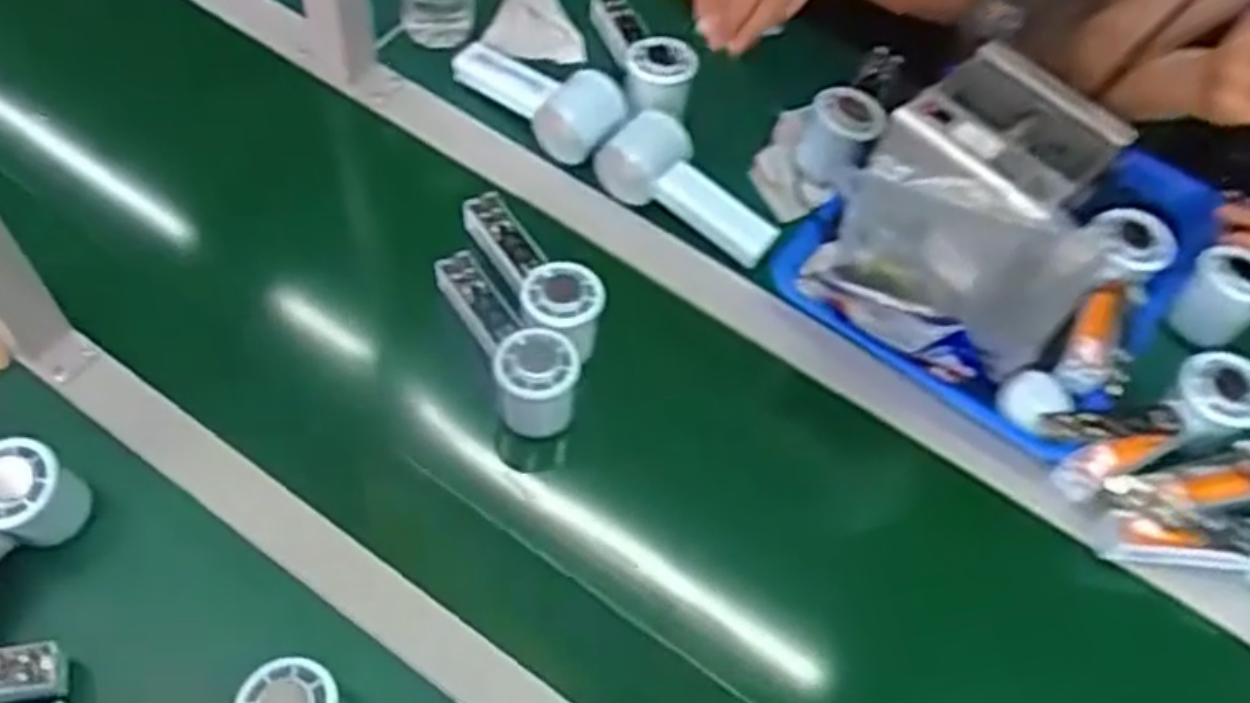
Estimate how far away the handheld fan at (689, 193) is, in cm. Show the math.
Opposite edges: (617, 129), (755, 267)
True size: about 15.7 cm
Size in pixels = sqrt((755 - 617)^2 + (267 - 129)^2) = 195 px
Focal length: about 1000 px
Depth = focal length * true size / size in pixels = 1000 * 15.7 / 195 = 80.5 cm
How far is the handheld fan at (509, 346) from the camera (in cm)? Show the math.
Opposite edges: (467, 250), (550, 441)
True size: about 14.9 cm
Size in pixels = sqrt((550 - 467)^2 + (441 - 250)^2) = 208 px
Depth = focal length * true size / size in pixels = 1000 * 14.9 / 208 = 71.6 cm
